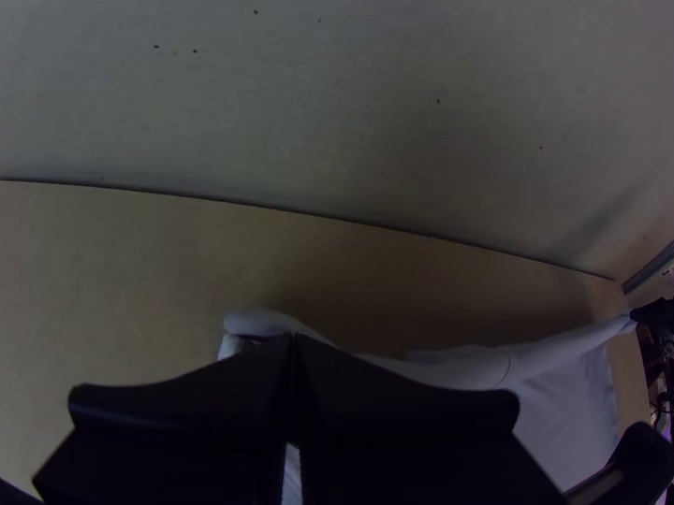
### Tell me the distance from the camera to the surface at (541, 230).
Somewhere near 401 mm.

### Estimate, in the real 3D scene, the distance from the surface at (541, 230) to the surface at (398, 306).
Close to 272 mm.

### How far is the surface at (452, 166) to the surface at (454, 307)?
Straight line: 146 mm.

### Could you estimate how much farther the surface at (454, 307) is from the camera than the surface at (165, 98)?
It's 124 mm farther away.

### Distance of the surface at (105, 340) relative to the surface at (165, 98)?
Straight line: 192 mm.

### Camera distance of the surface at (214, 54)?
Its depth is about 188 mm.

